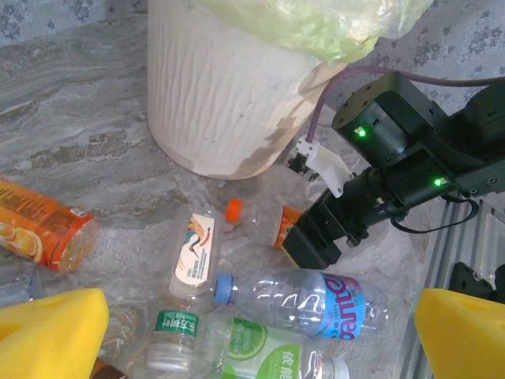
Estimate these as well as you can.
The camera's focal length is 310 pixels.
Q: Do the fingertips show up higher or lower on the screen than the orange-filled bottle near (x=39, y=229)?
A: lower
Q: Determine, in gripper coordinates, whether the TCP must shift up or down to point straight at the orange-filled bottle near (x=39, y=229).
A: down
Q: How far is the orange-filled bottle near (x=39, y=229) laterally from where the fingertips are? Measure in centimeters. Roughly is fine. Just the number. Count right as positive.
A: -20
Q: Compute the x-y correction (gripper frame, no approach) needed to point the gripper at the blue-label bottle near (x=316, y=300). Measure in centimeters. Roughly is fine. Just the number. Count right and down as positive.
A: (6, 18)
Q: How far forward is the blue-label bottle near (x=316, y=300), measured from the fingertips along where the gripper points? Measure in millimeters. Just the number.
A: 179
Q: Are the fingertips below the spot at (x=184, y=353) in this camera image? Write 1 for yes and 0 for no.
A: 0
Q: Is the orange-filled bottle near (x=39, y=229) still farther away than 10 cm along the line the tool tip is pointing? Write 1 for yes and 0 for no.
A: 1
